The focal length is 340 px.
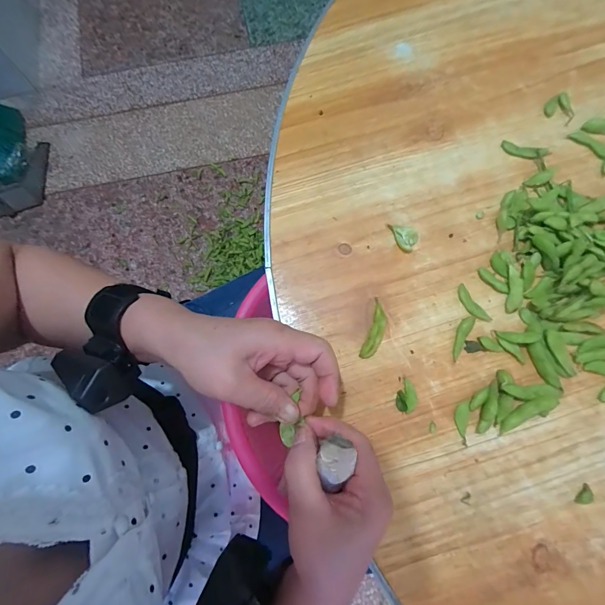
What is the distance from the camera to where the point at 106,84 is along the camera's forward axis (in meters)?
1.347

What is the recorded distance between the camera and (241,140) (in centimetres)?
126.2

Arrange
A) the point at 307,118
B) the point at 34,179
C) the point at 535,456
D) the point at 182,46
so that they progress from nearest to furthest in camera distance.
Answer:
the point at 535,456 < the point at 307,118 < the point at 34,179 < the point at 182,46

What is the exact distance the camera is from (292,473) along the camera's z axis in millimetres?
217

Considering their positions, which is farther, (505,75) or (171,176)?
(171,176)

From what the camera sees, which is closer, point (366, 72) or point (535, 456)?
point (535, 456)

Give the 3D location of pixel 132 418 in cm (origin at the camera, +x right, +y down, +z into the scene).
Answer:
(-16.3, 11.1, 32.4)

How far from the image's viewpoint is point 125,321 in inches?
9.81

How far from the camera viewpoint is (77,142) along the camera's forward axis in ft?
4.212

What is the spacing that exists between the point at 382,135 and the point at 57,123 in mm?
1500

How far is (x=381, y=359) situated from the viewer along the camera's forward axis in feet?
1.001

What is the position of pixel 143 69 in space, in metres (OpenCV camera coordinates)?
(-0.634, -0.931, 1.348)

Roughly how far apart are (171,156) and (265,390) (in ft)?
4.212

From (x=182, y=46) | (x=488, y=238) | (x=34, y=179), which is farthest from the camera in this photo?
(x=182, y=46)

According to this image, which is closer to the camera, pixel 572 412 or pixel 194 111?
pixel 572 412

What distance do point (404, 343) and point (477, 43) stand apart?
0.364 m

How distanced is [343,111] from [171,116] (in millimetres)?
1194

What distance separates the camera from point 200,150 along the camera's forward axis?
126.1cm

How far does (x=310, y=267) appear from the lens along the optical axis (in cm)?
32.9

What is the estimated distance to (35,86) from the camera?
53.18 inches

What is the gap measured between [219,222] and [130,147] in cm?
47.8

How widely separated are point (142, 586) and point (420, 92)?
1.623 feet

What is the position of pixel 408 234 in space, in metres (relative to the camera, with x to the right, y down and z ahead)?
(0.103, -0.066, 0.328)
